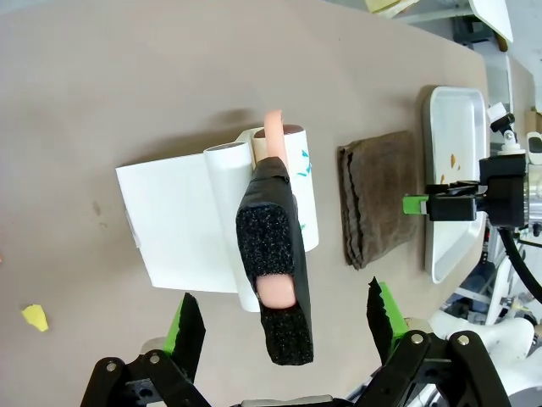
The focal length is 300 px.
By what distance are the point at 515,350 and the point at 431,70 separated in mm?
726

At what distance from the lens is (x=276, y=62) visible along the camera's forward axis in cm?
26.6

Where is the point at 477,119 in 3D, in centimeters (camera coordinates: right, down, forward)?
(45.8, -22.9, 57.1)

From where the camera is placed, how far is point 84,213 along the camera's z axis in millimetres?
197

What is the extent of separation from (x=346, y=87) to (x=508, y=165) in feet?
0.682

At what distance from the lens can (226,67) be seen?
0.239 metres

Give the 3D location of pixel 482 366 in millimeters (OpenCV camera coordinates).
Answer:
(66, 47, 74)

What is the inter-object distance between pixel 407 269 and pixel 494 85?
3441mm

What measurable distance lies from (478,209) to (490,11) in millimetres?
909

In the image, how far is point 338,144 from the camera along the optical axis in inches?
13.10

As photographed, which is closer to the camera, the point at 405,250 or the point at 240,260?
the point at 240,260

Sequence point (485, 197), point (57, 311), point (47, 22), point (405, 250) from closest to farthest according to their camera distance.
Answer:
point (47, 22), point (57, 311), point (485, 197), point (405, 250)

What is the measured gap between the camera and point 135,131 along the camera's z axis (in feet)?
0.681

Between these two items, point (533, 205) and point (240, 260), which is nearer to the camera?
point (240, 260)

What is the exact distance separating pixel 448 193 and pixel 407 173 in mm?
110

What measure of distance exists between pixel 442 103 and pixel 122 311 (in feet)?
1.871

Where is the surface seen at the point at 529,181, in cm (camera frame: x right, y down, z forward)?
(27.4, -4.1, 25.0)

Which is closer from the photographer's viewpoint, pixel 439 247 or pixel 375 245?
pixel 375 245

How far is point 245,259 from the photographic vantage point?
0.115 meters

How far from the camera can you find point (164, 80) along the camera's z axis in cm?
21.1

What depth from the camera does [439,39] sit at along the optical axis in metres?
0.442

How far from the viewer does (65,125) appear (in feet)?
0.575

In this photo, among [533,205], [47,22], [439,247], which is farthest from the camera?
[439,247]
